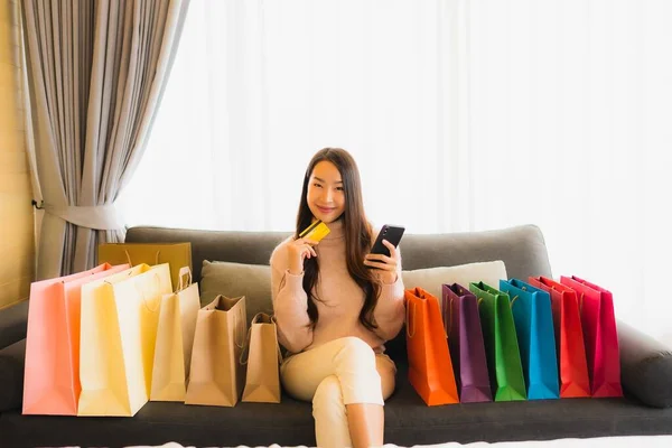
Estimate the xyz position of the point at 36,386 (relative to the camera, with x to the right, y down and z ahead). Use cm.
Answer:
(-87, 47, 158)

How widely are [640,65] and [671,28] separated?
0.23 metres

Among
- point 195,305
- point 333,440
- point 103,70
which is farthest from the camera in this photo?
point 103,70

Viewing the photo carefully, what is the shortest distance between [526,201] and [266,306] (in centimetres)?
140

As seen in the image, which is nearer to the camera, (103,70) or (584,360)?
(584,360)

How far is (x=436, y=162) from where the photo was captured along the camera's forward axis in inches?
103

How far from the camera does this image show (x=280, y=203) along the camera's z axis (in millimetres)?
2588

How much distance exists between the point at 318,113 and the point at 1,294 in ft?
5.13

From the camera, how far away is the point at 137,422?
5.13 feet

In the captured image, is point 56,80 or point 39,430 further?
point 56,80

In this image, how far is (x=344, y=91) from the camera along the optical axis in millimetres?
2566

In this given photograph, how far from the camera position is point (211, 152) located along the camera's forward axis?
8.43 feet

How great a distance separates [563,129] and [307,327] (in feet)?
5.38

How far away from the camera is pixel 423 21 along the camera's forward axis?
257cm

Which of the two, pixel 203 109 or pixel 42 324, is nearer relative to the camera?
pixel 42 324

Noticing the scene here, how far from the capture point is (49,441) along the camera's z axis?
61.4 inches

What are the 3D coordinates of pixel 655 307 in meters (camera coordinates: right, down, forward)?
(1.57, 0.41, 2.67)

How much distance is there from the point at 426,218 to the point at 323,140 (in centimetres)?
62

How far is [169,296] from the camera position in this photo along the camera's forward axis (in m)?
1.72

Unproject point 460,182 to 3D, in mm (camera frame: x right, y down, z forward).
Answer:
(602, -203, 2623)

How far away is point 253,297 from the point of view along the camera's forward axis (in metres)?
2.06

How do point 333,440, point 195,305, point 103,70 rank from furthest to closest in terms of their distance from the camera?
point 103,70
point 195,305
point 333,440

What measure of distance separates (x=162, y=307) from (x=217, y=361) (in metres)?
0.24
